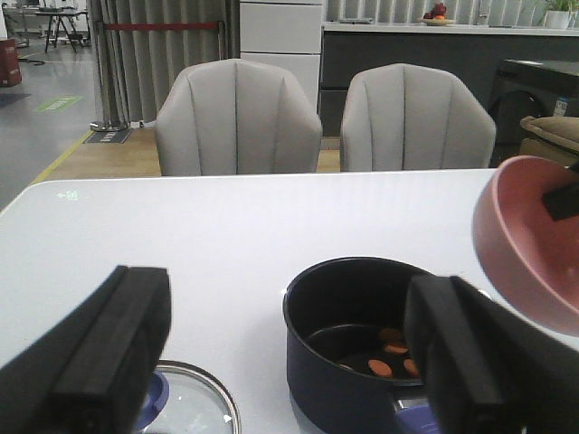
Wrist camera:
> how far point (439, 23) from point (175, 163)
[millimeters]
approximately 2727 mm
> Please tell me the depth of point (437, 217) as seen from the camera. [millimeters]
approximately 771 mm
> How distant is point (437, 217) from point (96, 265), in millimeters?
approximately 546 mm
